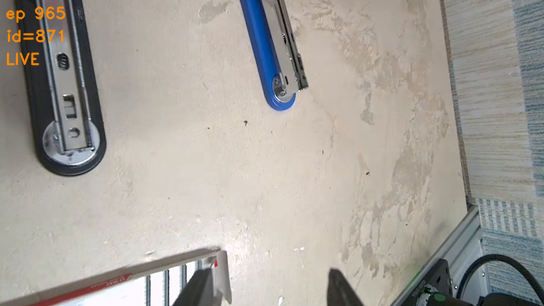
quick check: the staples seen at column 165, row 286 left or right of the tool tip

left

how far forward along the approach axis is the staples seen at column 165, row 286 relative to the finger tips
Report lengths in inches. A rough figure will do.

3

